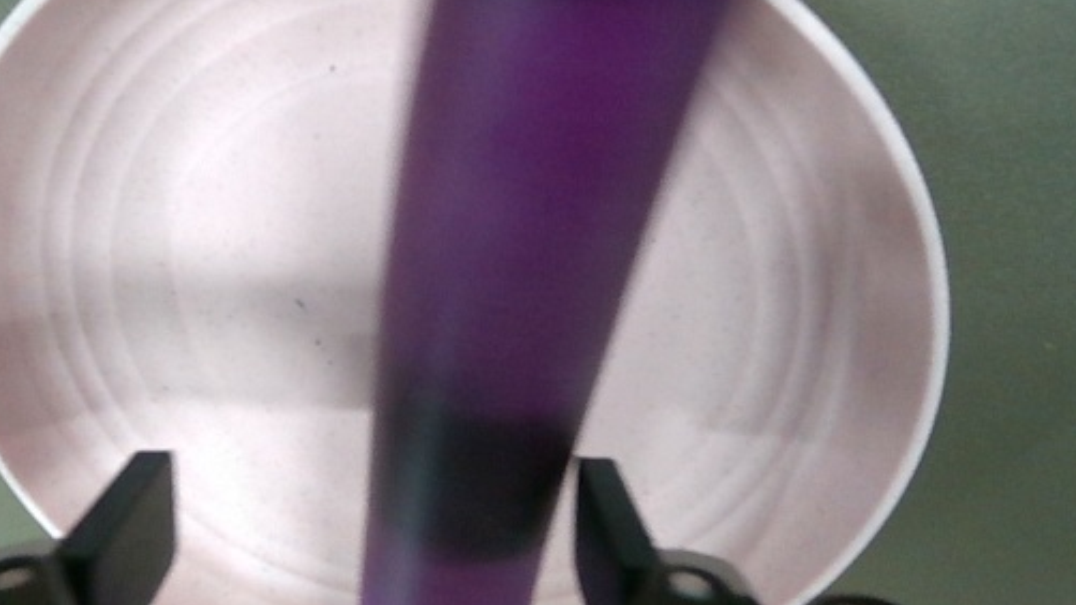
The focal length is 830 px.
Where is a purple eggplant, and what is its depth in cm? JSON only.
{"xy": [592, 151], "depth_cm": 13.9}
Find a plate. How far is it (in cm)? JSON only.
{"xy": [163, 217], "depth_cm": 18.1}
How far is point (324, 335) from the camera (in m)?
0.189
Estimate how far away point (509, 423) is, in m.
0.156
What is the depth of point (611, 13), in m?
0.128
